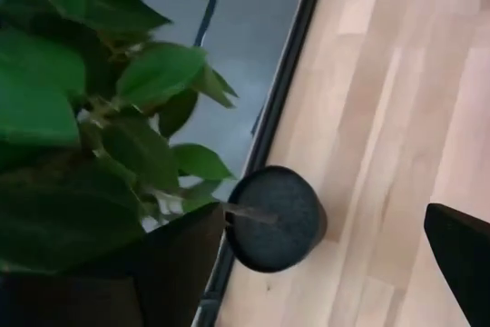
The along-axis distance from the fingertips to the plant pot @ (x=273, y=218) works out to 8 inches.
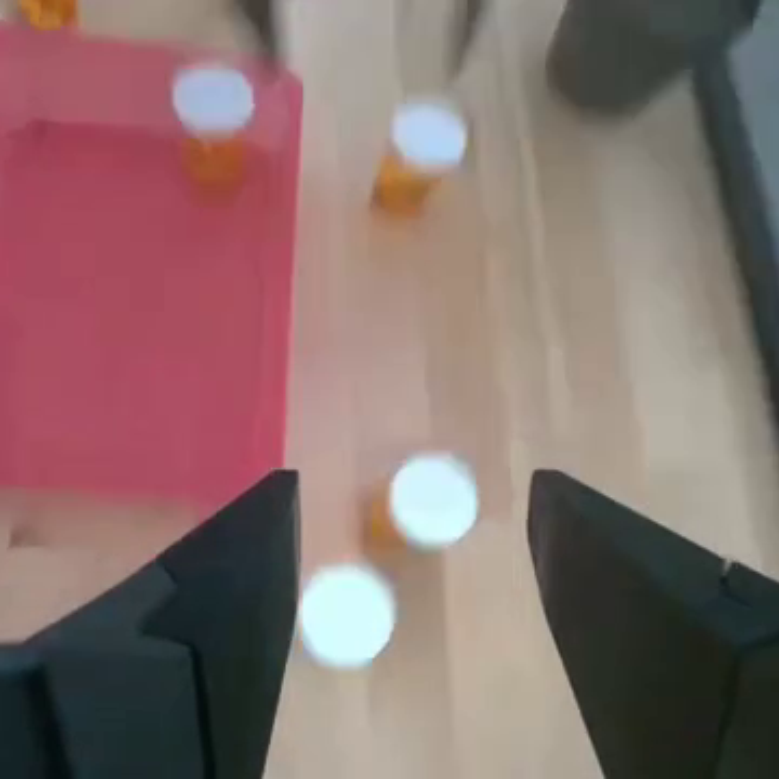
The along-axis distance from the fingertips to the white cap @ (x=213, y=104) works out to 13 inches.
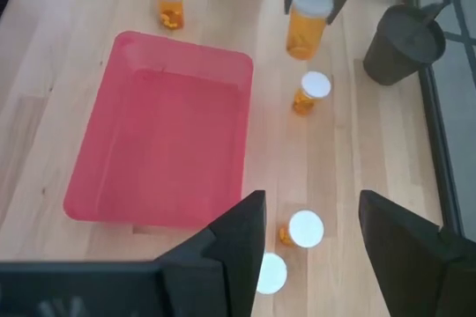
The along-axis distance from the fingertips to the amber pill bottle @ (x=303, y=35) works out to 10 inches.
